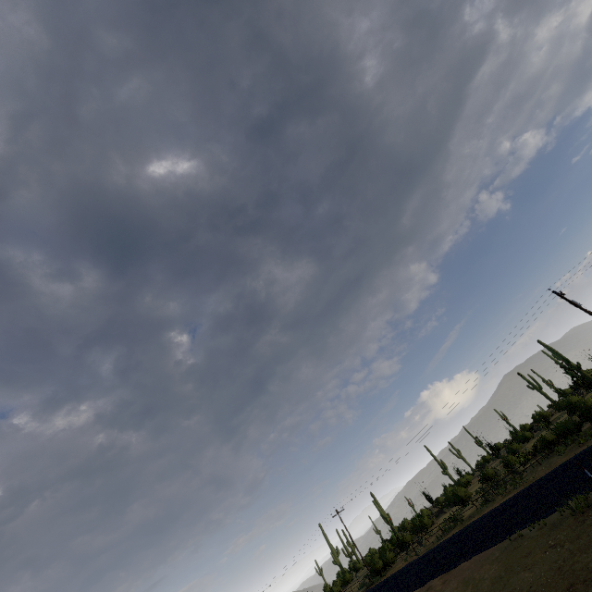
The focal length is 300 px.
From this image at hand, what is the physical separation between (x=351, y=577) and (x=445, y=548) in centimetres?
4329

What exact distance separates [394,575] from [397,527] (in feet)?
202

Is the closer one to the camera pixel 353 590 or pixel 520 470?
pixel 520 470

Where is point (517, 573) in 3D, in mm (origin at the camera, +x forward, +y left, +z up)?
(11594, -8677, -10851)

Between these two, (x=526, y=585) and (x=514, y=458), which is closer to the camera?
(x=526, y=585)

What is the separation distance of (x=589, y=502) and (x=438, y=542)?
21.6m

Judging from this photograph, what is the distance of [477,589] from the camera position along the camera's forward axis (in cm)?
1295

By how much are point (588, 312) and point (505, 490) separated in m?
16.1

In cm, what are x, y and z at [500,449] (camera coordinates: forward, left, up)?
(6325, -4378, -3271)

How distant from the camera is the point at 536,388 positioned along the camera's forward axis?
173ft

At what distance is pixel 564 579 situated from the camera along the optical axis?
9.21m

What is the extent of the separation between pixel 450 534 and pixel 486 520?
7819 mm

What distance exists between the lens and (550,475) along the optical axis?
19453 mm

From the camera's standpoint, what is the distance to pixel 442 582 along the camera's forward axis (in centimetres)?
1695

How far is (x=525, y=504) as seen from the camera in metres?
17.9

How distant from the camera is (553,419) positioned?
148 ft

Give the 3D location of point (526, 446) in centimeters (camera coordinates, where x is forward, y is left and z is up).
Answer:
(4094, -3192, -2079)

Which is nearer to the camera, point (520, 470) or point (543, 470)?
point (543, 470)

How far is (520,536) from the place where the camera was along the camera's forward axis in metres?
14.3

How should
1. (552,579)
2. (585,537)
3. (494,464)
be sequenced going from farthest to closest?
1. (494,464)
2. (585,537)
3. (552,579)

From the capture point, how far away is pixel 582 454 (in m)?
18.5

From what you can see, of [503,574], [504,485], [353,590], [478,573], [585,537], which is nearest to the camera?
[585,537]

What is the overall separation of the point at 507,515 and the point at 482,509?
952 cm
